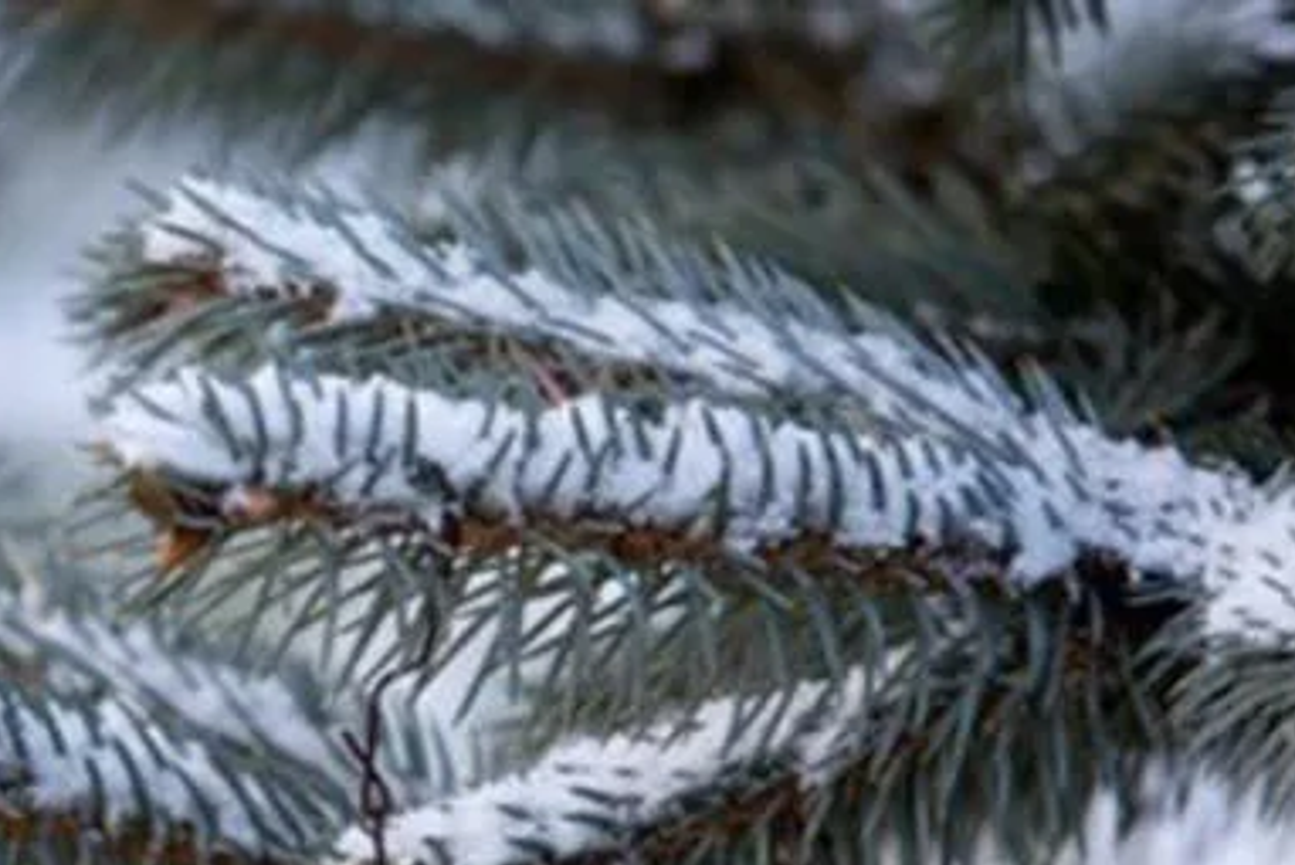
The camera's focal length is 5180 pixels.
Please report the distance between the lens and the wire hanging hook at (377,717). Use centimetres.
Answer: 45.4
